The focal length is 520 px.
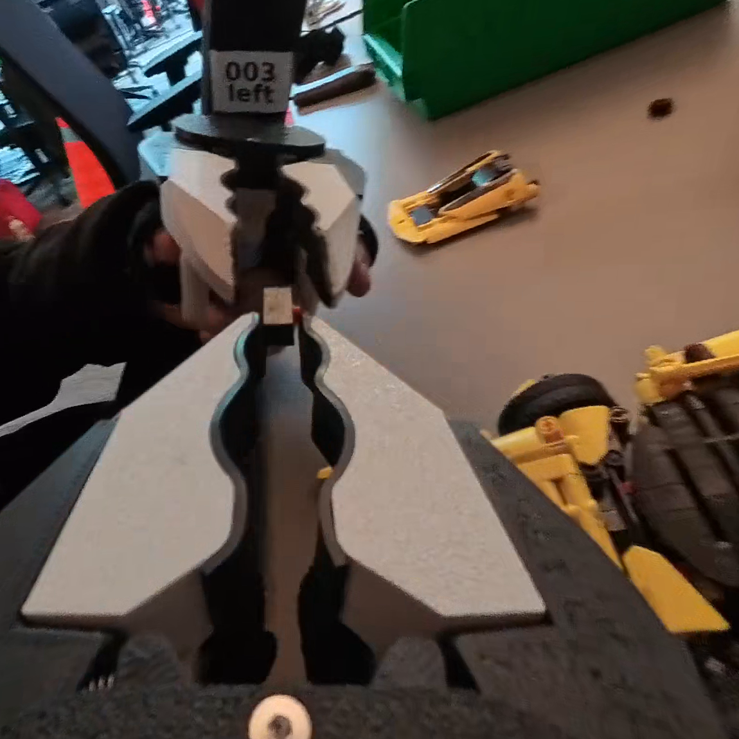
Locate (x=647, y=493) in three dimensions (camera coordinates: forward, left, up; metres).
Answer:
(0.165, -0.078, -0.036)

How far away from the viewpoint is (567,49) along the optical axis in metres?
0.491

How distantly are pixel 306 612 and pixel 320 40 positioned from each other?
0.747 meters

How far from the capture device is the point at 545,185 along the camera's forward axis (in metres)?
0.381

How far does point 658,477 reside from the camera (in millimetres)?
168

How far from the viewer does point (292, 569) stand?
22.3cm

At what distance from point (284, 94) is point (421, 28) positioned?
255 mm

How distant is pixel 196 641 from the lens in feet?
0.228

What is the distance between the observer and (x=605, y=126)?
41.4cm

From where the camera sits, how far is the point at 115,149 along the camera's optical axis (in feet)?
3.221

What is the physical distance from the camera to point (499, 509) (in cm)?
8.1

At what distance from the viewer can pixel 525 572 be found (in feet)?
0.238

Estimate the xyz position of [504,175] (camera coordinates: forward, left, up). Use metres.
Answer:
(0.366, -0.085, 0.129)

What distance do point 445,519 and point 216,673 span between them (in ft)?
0.499

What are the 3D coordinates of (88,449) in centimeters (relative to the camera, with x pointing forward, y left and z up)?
(8.2, 4.8, -1.4)
